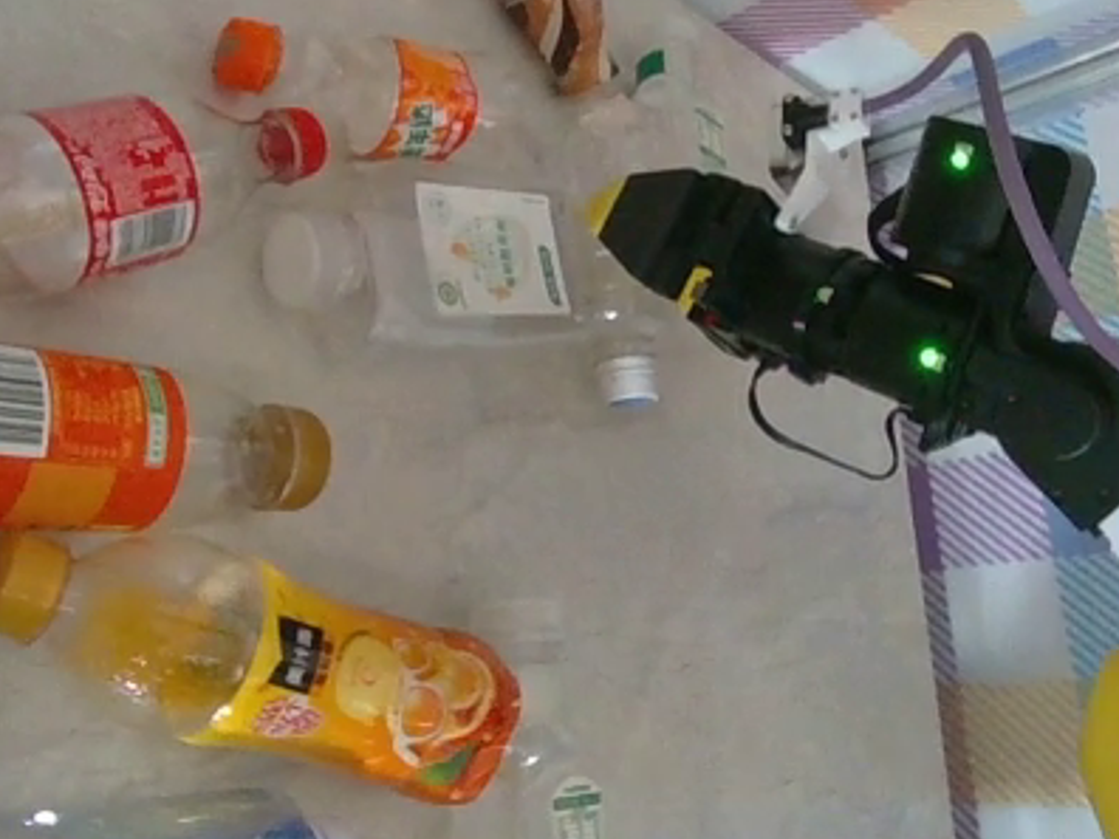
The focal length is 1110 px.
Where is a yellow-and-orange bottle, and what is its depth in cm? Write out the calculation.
Location: (190, 628)
Edge pixels: (211, 745), (274, 569)
Size in the image = sqrt((274 - 211)**2 + (745 - 569)**2) = 187 px
Physical size ~ 5.9 cm
Depth = focal length * physical size / size in the image = 1110 * 5.9 / 187 = 35.0 cm
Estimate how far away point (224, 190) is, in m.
0.45
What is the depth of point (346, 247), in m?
0.45
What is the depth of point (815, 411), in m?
0.79
